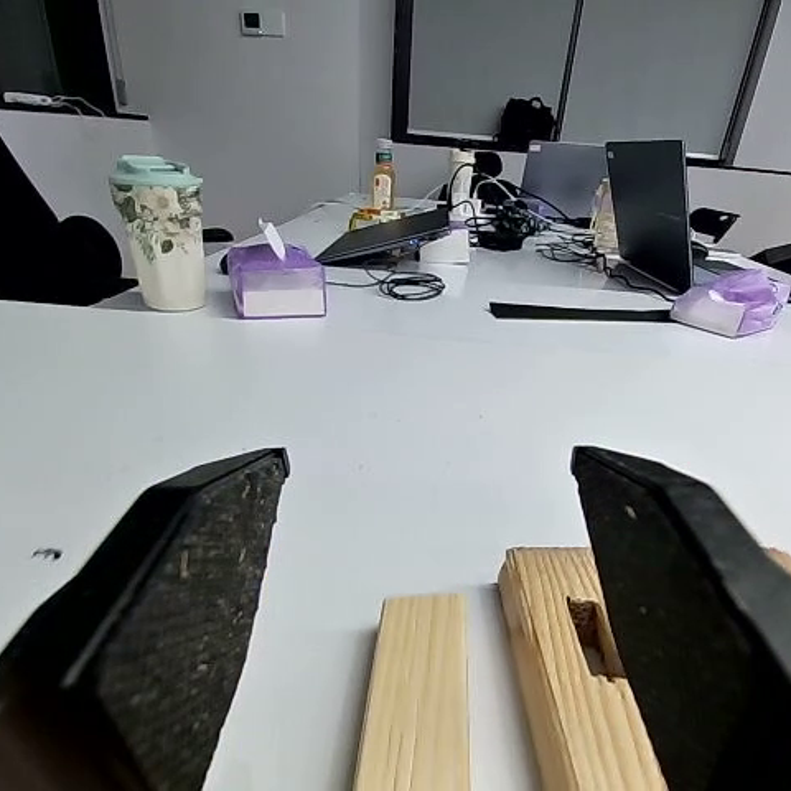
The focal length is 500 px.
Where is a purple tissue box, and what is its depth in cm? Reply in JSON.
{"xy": [277, 279], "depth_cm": 56.3}
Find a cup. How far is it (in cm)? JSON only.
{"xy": [162, 233], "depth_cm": 52.5}
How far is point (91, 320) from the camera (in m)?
0.520
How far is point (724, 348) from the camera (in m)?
0.614
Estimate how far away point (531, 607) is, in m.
0.206
